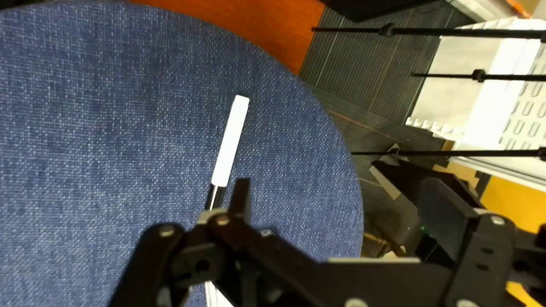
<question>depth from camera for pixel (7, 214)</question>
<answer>313 millimeters</answer>
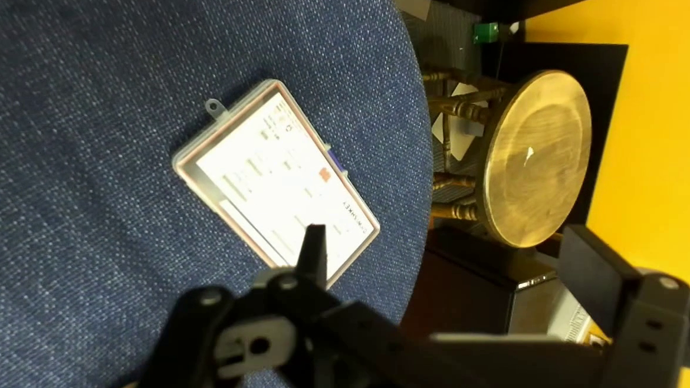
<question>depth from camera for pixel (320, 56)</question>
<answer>341 millimeters</answer>
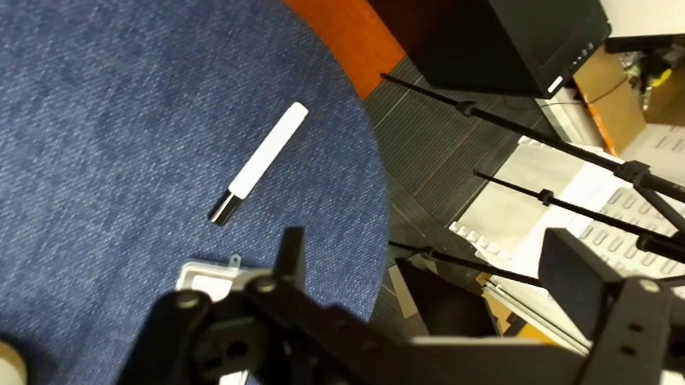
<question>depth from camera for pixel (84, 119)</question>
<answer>366 millimeters</answer>
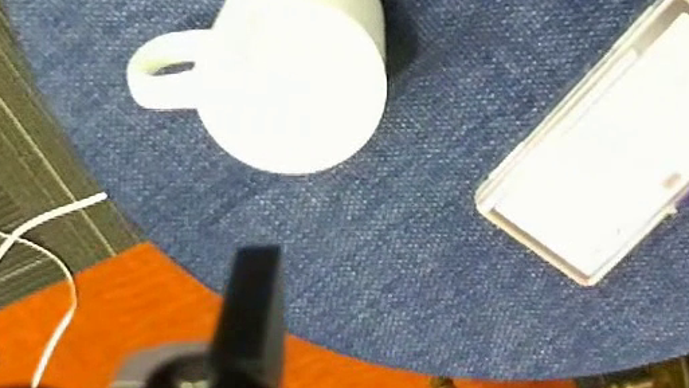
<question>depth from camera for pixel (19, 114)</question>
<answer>1420 millimeters</answer>
